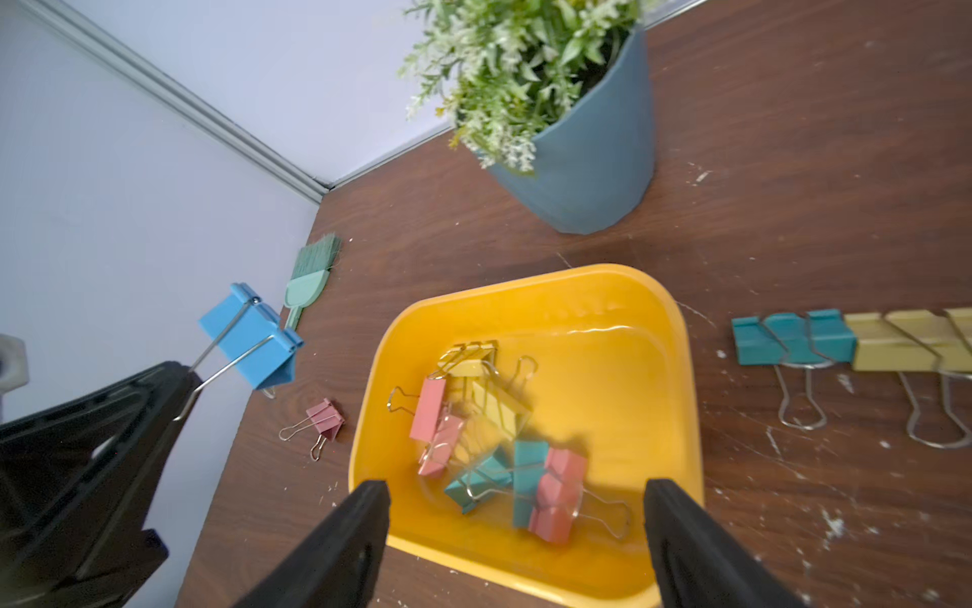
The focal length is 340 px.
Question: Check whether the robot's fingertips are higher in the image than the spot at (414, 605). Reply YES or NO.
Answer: YES

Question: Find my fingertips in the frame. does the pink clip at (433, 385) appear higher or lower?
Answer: Higher

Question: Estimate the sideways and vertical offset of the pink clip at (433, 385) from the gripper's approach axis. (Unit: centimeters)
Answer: Left: 6.5 centimeters / down: 11.1 centimeters

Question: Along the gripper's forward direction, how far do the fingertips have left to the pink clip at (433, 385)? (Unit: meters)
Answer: Roughly 0.186 meters

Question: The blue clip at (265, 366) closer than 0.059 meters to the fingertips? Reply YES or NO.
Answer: NO

